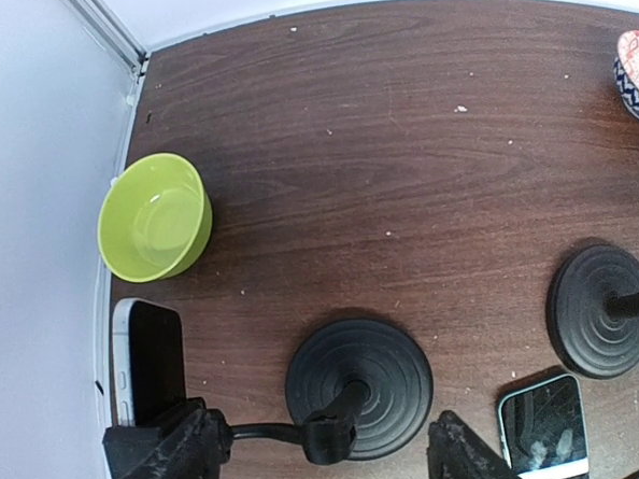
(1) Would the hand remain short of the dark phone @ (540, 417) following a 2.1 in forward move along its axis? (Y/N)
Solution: Y
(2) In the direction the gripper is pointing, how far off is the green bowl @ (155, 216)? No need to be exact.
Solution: about 24 cm
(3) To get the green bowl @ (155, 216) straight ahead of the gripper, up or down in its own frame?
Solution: down
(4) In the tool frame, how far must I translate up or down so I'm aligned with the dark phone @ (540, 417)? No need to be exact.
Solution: down: 13 cm
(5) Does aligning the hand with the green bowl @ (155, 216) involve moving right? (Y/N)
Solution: N
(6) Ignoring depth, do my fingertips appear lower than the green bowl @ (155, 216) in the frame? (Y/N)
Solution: Y
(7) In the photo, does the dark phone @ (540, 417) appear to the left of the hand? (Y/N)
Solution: N
